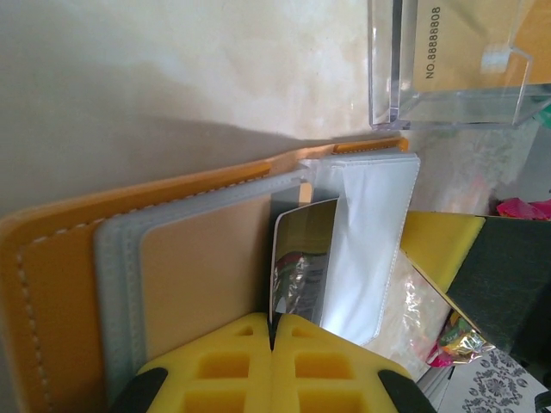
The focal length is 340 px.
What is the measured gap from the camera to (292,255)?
3.93 inches

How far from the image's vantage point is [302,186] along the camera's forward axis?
10.0 centimetres

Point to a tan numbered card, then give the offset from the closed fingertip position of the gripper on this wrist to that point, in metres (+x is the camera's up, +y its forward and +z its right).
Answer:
(465, 47), offset (0.094, 0.030, 0.072)

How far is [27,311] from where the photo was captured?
0.185ft

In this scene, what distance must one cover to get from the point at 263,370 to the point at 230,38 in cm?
7.2

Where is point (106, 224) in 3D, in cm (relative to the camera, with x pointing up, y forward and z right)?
(-0.3, 6.1, -3.0)

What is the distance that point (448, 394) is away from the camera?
25.13 inches

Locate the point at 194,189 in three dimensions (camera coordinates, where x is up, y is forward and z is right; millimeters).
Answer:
(5, 79, -18)

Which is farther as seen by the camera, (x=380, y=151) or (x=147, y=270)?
(x=380, y=151)

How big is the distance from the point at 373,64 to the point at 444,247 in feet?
0.27

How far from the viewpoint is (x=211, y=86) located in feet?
0.26

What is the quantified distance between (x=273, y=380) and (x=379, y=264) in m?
0.10

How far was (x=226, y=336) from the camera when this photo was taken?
77 mm

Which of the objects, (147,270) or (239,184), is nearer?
(147,270)

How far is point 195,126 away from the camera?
0.259ft

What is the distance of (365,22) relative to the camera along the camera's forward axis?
114 mm
